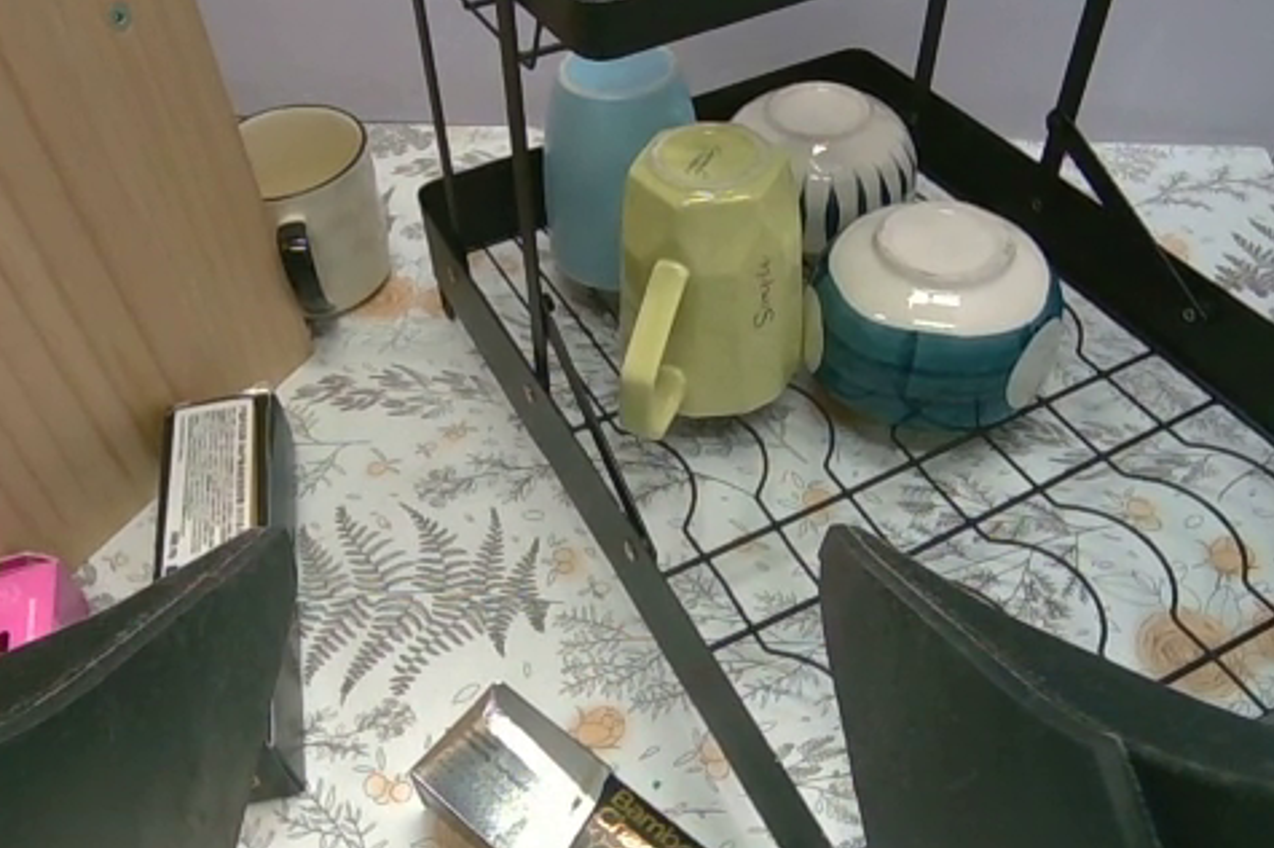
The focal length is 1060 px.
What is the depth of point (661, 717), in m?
0.41
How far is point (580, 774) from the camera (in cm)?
35.2
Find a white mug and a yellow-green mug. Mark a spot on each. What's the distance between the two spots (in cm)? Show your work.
White mug: pixel (312, 165), depth ≈ 55.4 cm
Yellow-green mug: pixel (712, 285), depth ≈ 42.4 cm
Difference in the image plane ≈ 20.8 cm
Depth difference = 55.4 - 42.4 = 13.0 cm
Total distance = √(difference in the image plane² + depth difference²) = √(20.8² + 13.0²) = 24.5 cm
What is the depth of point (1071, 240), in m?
0.51
